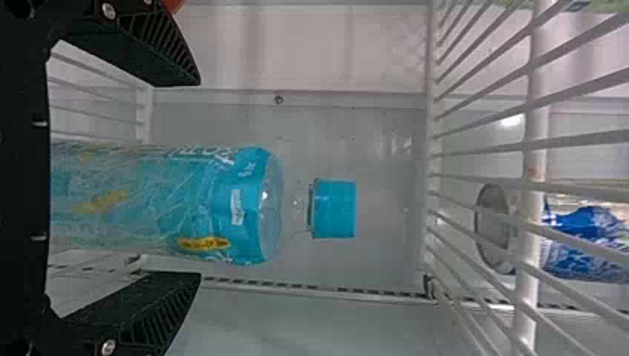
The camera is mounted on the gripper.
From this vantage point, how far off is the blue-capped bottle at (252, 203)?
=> 5.7 inches
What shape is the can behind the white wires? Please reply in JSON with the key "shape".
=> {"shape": "cylindrical"}
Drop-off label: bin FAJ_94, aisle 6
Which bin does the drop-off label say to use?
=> Bin FAJ_94
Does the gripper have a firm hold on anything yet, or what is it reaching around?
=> No clear grip yet; a bottle between open jaws
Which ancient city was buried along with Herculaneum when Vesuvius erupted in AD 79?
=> Pompeii was buried along with Herculaneum in that eruption.
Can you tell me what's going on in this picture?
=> A black gripper with open jaws is around a clear plastic bottle with a blue label and cap, among white wire racks with a blue and white can nearby.
